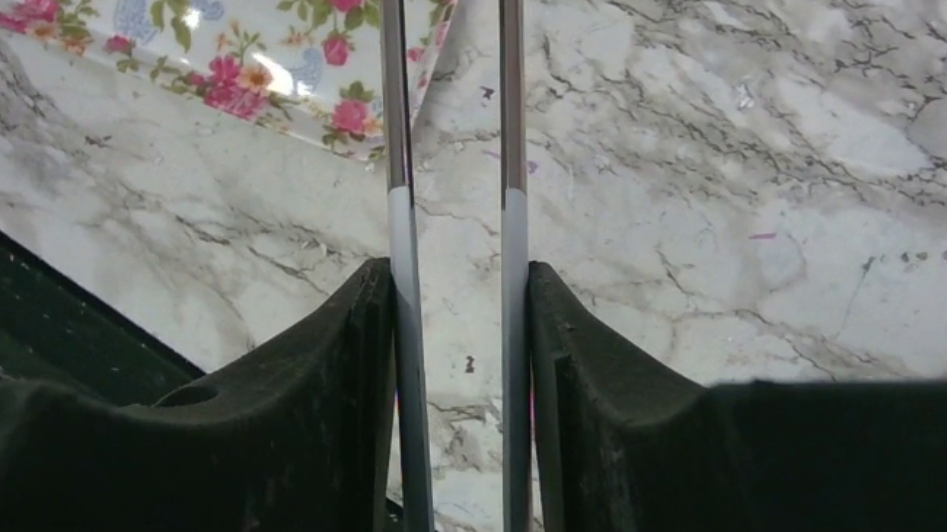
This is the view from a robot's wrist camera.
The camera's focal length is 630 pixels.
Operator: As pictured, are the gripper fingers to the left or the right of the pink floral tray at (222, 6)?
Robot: right
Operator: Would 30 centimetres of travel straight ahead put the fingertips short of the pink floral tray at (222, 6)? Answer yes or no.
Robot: No
